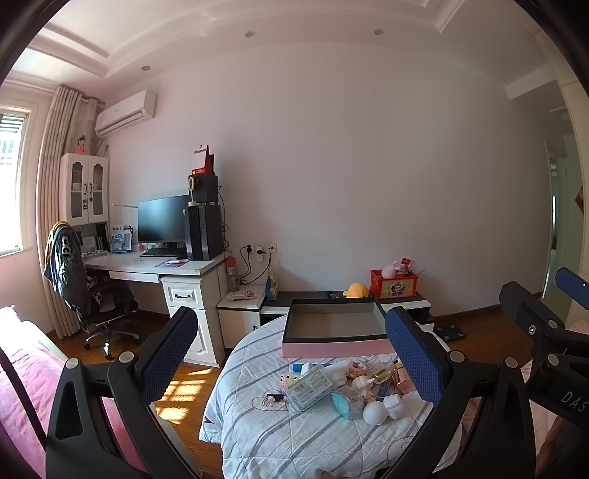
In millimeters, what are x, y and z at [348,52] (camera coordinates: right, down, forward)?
(531, -1731, 1471)

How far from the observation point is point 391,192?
5.337ft

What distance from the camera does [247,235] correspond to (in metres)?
1.752

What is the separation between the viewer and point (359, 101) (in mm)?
1548

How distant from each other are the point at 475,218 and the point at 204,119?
260.8cm

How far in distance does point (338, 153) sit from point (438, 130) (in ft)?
3.270

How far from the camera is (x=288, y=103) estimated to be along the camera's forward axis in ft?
5.238

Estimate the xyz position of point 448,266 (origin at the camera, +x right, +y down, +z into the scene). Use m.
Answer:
(1.412, 0.215, 1.657)

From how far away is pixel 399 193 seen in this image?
1.621 metres

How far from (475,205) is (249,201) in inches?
80.29

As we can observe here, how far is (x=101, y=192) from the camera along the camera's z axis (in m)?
1.757

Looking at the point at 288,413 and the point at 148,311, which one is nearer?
the point at 288,413

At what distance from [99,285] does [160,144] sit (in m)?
1.340

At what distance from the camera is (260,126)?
163.9 cm

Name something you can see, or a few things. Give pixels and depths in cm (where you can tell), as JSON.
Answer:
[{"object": "white desk", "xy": [147, 264], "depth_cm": 140.1}, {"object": "clear labelled case", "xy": [307, 389]}, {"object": "teal box", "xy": [341, 404], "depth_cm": 31.1}, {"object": "office chair", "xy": [96, 295]}, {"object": "striped quilt", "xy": [258, 435], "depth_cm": 27.7}, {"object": "shallow pink box", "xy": [335, 348], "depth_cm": 49.0}]

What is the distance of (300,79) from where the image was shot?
5.100ft

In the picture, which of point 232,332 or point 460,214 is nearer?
point 232,332

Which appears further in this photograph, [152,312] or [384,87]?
[152,312]
